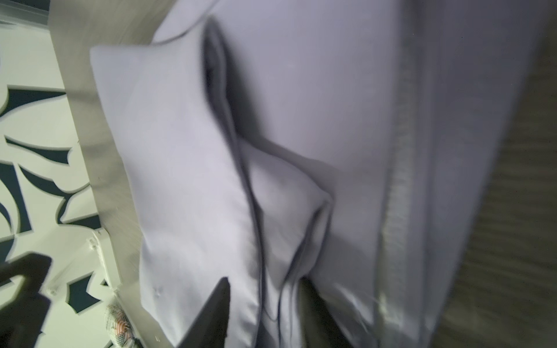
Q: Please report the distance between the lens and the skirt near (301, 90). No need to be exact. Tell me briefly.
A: Looks like 7 cm.
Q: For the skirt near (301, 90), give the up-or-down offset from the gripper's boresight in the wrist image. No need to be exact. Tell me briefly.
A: Roughly 8 cm up.
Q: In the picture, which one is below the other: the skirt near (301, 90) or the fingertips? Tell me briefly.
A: The fingertips appear below the skirt near (301, 90) in the picture.
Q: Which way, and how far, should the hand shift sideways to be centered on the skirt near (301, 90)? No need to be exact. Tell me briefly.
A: I'd say 1 cm to the right.
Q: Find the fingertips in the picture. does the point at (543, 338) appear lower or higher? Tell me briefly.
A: The point at (543, 338) is lower in the picture.
